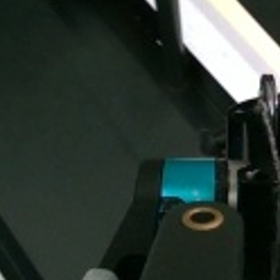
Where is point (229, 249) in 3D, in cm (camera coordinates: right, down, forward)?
(1.2, 1.5, 6.5)

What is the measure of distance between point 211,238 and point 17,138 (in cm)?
26.4

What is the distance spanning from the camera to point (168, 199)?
87 mm

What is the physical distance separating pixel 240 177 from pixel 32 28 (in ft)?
0.952

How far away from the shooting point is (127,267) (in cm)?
7.7

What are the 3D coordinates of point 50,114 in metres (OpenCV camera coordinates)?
(-0.054, -0.017, 0.321)

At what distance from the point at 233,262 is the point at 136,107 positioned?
0.258 m

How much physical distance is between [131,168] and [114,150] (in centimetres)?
1.6

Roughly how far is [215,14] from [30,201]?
176mm

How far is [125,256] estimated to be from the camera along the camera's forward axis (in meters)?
0.076

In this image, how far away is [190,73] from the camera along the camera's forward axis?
0.306 m

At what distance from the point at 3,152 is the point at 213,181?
0.246 metres

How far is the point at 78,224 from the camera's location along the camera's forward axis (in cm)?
29.5

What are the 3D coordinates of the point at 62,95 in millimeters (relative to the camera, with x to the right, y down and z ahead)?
(-48, -29, 326)

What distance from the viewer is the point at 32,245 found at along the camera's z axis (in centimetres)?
29.3

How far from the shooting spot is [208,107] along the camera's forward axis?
31.0cm

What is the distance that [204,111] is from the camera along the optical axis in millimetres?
310

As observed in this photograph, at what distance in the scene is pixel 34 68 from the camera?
1.097ft
